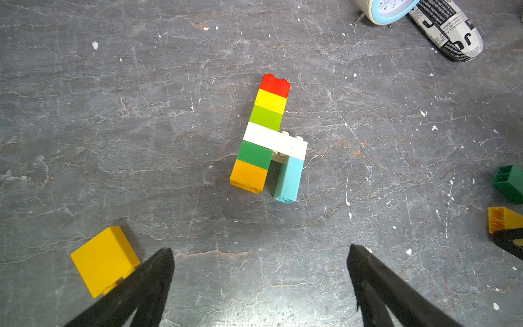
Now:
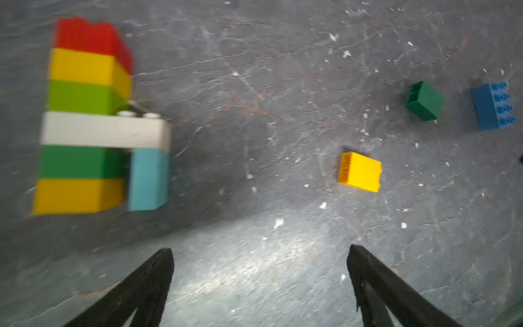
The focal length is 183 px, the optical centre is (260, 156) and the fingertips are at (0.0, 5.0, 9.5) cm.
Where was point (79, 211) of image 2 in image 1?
[252, 186]
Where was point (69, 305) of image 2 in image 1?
[210, 256]
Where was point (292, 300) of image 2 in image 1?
out of view
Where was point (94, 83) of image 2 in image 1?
[275, 111]
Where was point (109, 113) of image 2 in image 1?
[278, 131]
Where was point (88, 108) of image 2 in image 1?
[269, 125]
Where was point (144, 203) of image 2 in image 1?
[289, 195]
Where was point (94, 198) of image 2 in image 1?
[262, 181]
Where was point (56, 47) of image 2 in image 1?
[260, 88]
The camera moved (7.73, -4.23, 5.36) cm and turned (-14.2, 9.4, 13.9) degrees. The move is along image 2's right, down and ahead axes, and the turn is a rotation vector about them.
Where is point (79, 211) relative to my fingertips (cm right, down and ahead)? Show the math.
In image 1: (252, 186)
Lens distortion: small
With the camera's turn undone = (252, 186) rotated by (14.2, -9.4, -13.9) degrees = (224, 146)
Parallax in x = 224 − 79 = 145 px
Pixels from centre = 224 − 260 = -36 px
Depth = (focal length × move right − pixels from centre × move ahead) ÷ parallax = (183 × 7.73 − (-36) × 5.36) ÷ 145 = (1414.59 − (-192.96)) ÷ 145 = 1607.55 ÷ 145 = 11.1 cm
Right of the camera ≈ -11.0 cm
Down from the camera ≈ 3.1 cm
Offset = (right, down, depth) − fingertips = (-11.0, 3.1, 11.1) − (0.0, 5.0, 9.5) = (-11.0, -1.9, 1.6) cm
Is that point where the fingertips would close? no
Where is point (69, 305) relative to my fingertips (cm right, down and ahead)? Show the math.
In image 1: (210, 256)
Lens distortion: small
With the camera's turn undone = (210, 256) rotated by (14.2, -9.4, -13.9) degrees = (203, 218)
Parallax in x = 203 − 69 = 134 px
Pixels from centre = 203 − 260 = -57 px
Depth = (focal length × move right − pixels from centre × move ahead) ÷ parallax = (183 × 7.73 − (-57) × 5.36) ÷ 134 = (1414.59 − (-305.52)) ÷ 134 = 1720.11 ÷ 134 = 12.8 cm
Right of the camera ≈ -13.4 cm
Down from the camera ≈ 9.8 cm
Offset = (right, down, depth) − fingertips = (-13.4, 9.8, 12.8) − (0.0, 5.0, 9.5) = (-13.4, 4.8, 3.3) cm
Is that point where the fingertips would close? no
